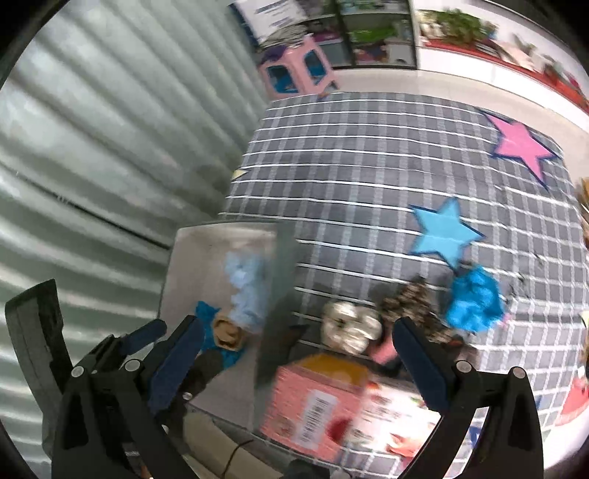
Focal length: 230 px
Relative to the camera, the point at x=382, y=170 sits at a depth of 35.7 centimeters.
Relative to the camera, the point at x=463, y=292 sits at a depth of 22.9 centimeters.
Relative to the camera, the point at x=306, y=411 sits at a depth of 15.7 centimeters.
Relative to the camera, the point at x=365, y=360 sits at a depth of 28.2 centimeters.
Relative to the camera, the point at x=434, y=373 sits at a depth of 6.4 centimeters.
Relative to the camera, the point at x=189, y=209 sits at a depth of 93.7 centimeters.
